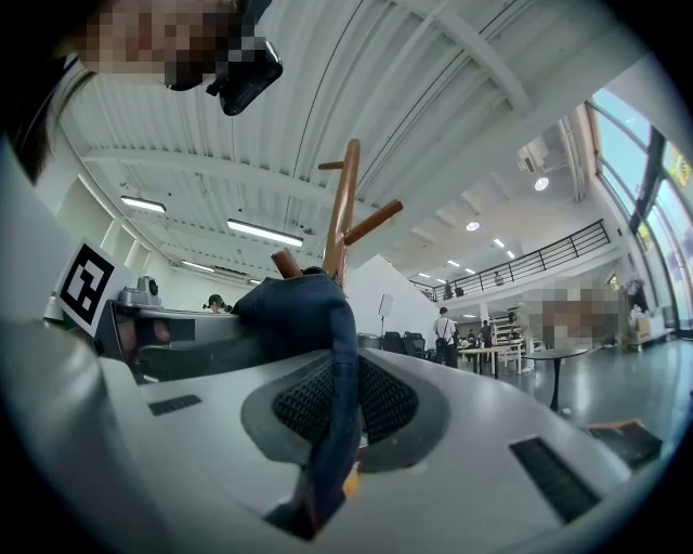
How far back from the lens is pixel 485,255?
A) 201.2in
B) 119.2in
A
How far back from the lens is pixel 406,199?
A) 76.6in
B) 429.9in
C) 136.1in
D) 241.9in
A
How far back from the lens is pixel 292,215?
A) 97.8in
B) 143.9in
A
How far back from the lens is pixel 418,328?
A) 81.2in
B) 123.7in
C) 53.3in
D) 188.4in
D
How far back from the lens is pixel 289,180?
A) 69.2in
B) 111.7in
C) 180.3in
A
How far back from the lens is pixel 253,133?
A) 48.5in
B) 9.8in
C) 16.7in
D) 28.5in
A
